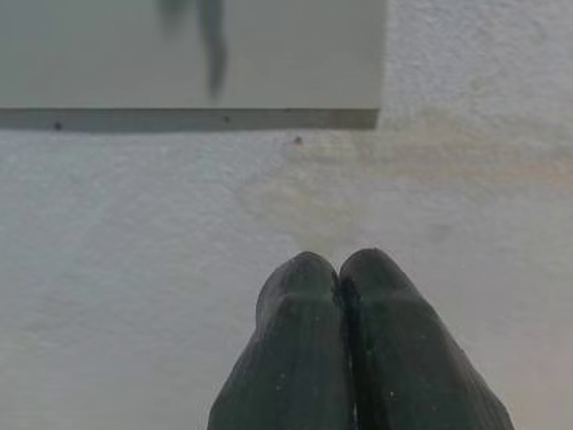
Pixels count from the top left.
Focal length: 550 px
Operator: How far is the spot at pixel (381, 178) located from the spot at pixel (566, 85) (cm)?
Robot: Around 8.1 centimeters, point to point.
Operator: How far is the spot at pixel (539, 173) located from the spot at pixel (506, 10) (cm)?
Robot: Around 6.8 centimeters, point to point.
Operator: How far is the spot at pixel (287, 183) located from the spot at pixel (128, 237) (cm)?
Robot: Around 8.3 centimeters, point to point.
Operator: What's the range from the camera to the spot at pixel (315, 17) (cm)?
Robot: Roughly 20.9 centimeters.
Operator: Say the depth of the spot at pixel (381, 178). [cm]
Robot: 23.6 centimeters from the camera.
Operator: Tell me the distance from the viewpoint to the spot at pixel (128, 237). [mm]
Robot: Depth: 260 millimeters.
